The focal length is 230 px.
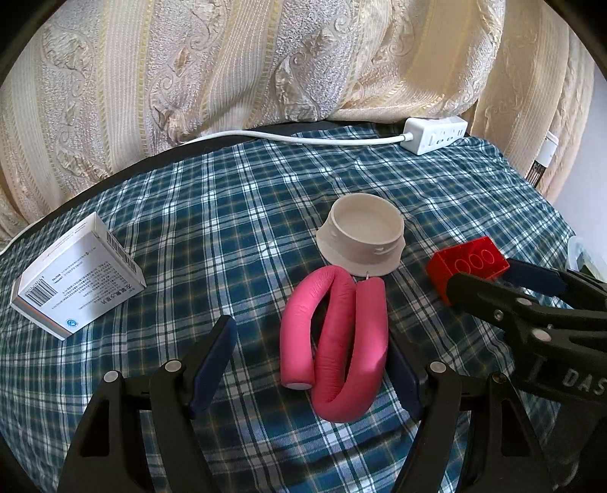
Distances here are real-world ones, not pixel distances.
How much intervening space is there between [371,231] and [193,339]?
0.408ft

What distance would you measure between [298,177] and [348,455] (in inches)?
8.43

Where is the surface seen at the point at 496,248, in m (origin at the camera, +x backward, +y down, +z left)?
(-0.131, -0.007, -0.143)

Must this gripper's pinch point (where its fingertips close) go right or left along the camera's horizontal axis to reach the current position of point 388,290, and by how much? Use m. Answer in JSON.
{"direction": "right", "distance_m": 0.052}

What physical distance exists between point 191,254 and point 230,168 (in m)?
0.115

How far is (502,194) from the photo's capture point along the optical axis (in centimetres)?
22.0

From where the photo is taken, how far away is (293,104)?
0.787ft

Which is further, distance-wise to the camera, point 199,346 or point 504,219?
point 504,219

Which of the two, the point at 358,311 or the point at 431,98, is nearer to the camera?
the point at 358,311

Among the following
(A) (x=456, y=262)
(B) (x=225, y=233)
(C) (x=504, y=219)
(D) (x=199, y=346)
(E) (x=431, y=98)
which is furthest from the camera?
(E) (x=431, y=98)

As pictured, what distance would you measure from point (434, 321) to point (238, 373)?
116 millimetres

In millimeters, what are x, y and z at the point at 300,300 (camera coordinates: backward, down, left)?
(-117, 22, 2)

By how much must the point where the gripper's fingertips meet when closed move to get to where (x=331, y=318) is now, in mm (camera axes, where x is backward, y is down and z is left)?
(19, -5, -13)

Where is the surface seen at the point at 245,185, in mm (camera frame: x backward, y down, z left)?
(-201, -65, 54)

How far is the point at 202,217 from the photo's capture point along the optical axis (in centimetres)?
17.6

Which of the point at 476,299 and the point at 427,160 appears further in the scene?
the point at 427,160

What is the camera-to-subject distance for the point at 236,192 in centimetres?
19.5

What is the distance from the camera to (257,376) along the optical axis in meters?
0.105

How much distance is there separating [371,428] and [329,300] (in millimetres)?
75

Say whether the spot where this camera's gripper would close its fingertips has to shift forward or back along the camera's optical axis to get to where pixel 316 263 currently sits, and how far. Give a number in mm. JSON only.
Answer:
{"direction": "forward", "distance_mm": 19}

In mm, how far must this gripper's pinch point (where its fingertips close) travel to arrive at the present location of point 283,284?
24

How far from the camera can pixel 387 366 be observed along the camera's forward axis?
0.091m

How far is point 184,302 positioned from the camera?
0.425 ft

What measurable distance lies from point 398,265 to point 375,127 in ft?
0.795

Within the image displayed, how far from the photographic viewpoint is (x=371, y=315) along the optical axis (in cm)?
9.6

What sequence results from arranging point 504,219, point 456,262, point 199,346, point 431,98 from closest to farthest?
point 199,346 → point 456,262 → point 504,219 → point 431,98

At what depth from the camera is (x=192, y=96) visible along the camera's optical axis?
0.207 metres
